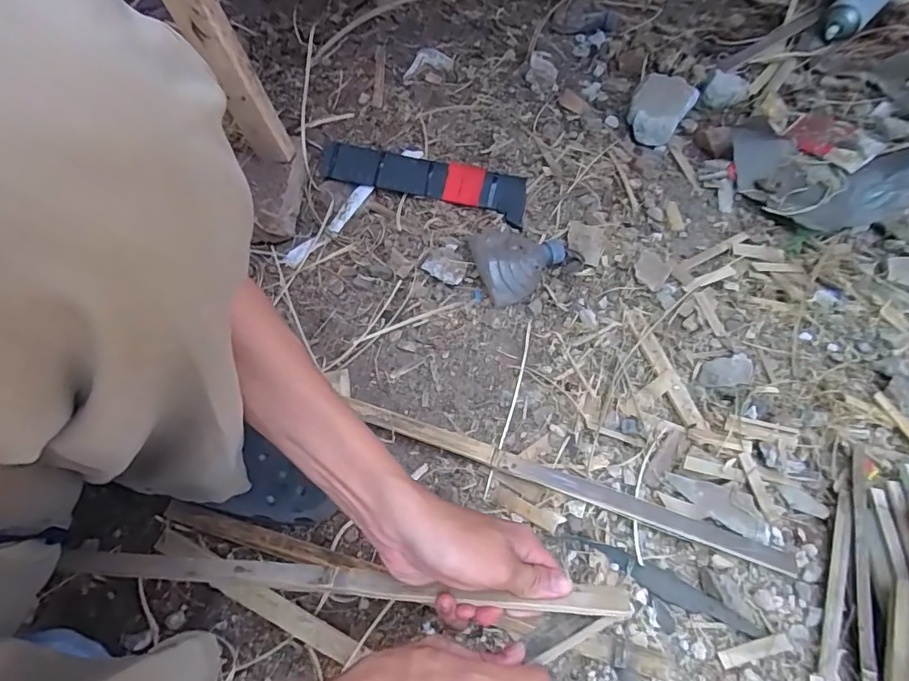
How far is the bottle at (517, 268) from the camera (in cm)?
65.1
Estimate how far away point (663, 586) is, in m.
0.465
